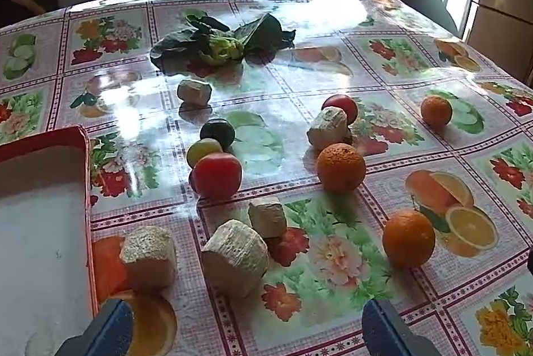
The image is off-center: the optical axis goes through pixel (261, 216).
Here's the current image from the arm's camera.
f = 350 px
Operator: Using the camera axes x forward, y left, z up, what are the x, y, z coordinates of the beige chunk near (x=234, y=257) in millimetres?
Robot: (176, 6, -25)
